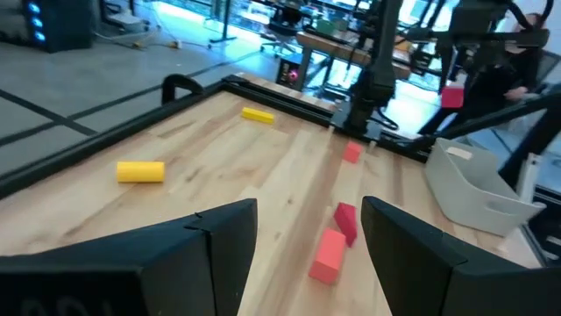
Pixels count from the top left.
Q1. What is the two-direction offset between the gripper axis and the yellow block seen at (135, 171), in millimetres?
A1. left: 219, then down: 95

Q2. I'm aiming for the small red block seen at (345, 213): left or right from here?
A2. right

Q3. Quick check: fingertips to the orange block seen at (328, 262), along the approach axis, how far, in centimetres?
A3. 18.4

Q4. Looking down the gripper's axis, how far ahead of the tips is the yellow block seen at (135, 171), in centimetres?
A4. 27.1

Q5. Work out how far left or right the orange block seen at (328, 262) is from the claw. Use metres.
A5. right: 0.043

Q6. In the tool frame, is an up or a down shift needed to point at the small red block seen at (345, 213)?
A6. down

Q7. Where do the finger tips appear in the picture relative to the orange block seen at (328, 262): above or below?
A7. above

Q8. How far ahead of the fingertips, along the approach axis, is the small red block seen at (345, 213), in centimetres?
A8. 28.0

